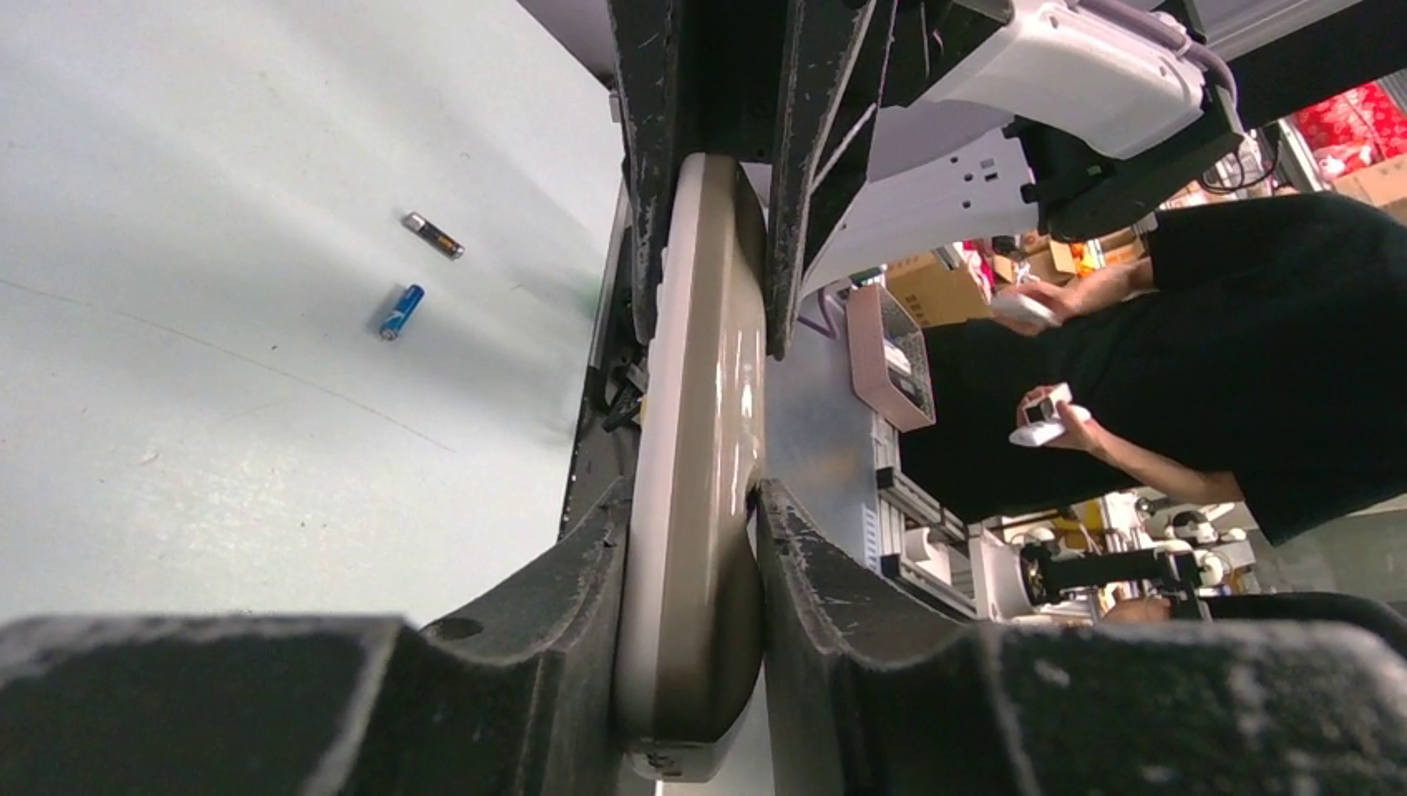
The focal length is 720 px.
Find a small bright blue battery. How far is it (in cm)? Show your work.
Location: (394, 324)
Endpoints: (384, 339), (418, 285)
Span in the image = √((418 - 384)² + (339 - 285)²) = 64 px
True span ≈ 4.2 cm
Distance from the camera = focal length · true span / span in the image = 720 · 4.2 / 64 = 47.2 cm
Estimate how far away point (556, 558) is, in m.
0.100
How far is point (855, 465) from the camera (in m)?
0.928
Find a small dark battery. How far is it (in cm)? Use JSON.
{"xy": [412, 223], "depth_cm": 48.2}
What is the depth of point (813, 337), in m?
0.939
